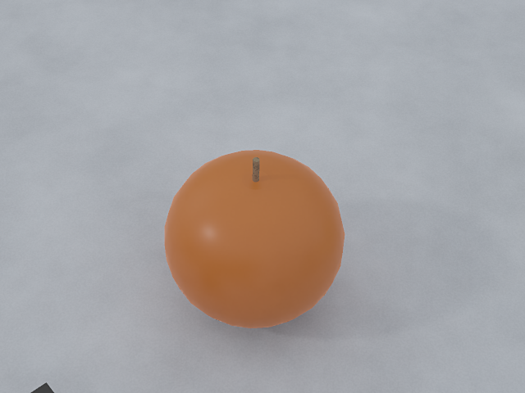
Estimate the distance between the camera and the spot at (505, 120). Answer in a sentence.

In this image, the depth of the spot at (505, 120) is roughly 0.401 m.

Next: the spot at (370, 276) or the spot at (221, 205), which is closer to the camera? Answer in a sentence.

Depth-wise, of the spot at (370, 276) and the spot at (221, 205), the nearer is the spot at (221, 205).

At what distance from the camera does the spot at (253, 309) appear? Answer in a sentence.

Looking through the camera, the spot at (253, 309) is about 0.270 m away.

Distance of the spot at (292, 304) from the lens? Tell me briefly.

The depth at the spot at (292, 304) is 0.273 m.

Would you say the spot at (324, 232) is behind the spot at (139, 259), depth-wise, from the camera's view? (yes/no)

No

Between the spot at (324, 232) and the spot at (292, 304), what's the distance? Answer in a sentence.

Going straight from the spot at (324, 232) to the spot at (292, 304) covers 0.029 m.

